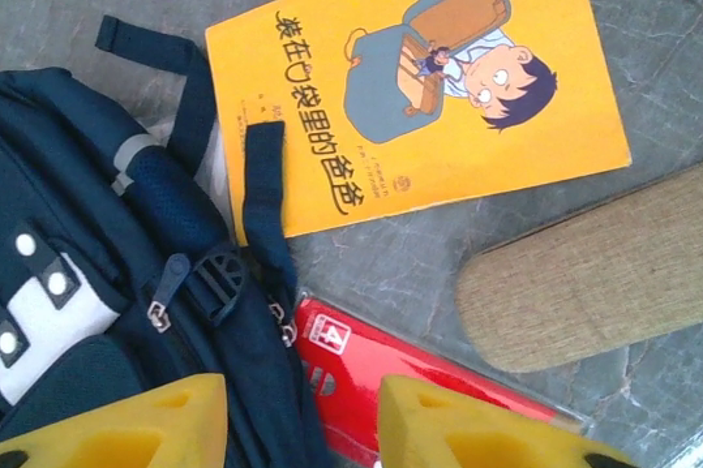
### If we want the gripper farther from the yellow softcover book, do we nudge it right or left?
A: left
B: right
A

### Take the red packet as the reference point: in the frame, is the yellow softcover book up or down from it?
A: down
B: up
B

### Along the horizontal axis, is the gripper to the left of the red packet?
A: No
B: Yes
B

